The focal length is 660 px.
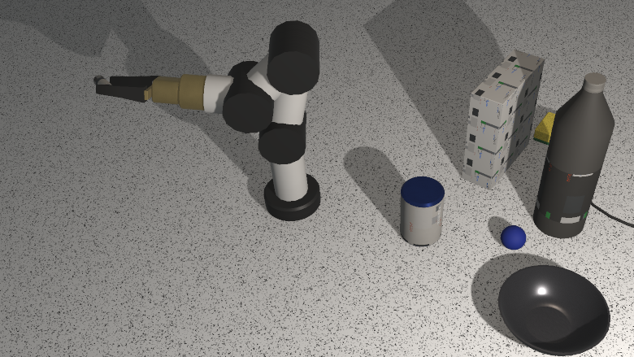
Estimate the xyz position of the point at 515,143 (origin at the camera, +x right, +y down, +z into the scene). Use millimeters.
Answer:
(381, -67, 1266)

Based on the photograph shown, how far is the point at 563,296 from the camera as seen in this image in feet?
3.471

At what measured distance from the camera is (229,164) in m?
1.367

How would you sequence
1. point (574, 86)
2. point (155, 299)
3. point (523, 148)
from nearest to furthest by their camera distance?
point (155, 299), point (523, 148), point (574, 86)

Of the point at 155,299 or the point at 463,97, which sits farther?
the point at 463,97

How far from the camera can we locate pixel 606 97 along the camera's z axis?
4.693ft

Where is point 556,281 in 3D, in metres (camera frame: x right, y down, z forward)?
(0.385, 0.166, 1.062)

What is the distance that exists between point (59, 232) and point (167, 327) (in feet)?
1.097

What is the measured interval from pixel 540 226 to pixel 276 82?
0.537 m

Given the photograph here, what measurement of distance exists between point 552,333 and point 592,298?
82 millimetres

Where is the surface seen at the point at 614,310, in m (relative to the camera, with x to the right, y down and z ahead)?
(0.472, 0.209, 1.050)

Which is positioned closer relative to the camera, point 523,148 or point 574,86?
point 523,148

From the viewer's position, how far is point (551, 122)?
1.341m

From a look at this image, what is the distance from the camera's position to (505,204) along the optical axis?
1.229 meters

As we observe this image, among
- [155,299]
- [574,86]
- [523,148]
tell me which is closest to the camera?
[155,299]

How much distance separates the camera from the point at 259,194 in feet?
4.255

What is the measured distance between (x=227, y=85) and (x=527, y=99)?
1.829 feet

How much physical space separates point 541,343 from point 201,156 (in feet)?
2.500

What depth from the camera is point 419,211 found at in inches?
43.46

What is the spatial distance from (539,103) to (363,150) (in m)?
0.404

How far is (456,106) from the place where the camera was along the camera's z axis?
1.446 m

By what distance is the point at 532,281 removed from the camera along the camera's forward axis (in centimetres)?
106.7

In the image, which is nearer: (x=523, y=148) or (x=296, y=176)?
(x=296, y=176)
